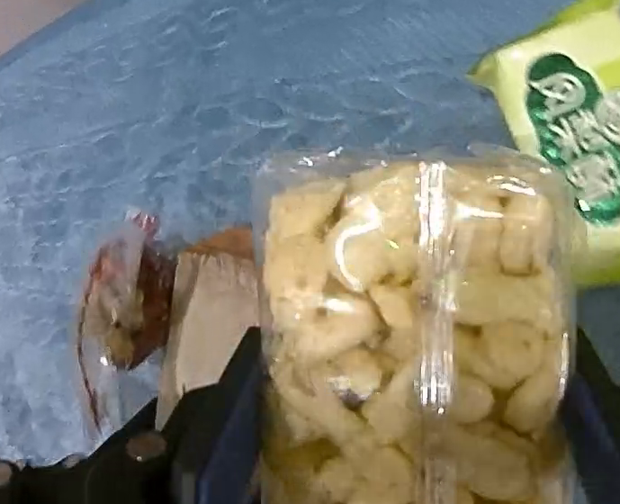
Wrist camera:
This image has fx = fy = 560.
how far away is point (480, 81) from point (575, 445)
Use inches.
3.7in.

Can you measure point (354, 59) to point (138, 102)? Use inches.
4.3in.

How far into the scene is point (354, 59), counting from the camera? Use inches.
6.7in.

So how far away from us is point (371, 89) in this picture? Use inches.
6.5in.

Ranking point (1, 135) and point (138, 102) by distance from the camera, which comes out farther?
Point (1, 135).

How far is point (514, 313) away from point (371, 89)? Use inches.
3.8in.

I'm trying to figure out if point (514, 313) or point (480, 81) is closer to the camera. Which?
Point (514, 313).

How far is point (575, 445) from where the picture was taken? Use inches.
3.5in.

